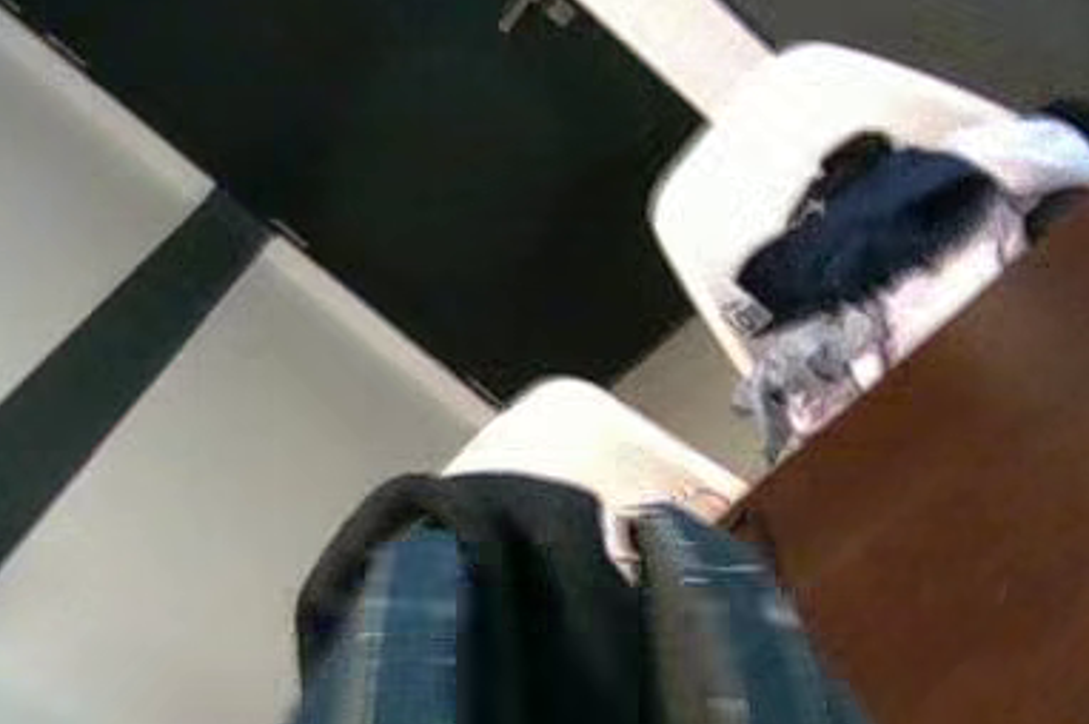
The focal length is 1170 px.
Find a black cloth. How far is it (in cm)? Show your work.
Pixel: (902, 212)
Endpoints: (774, 321), (955, 156)
Apparent size = sqrt((955 - 774)^2 + (321 - 156)^2) = 245 px
Physical size ≈ 20.0 cm
Distance = focal length * physical size / apparent size = 1170 * 20.0 / 245 = 95.5 cm
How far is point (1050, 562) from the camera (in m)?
0.468
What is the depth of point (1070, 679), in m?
0.418
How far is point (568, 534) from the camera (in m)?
0.104
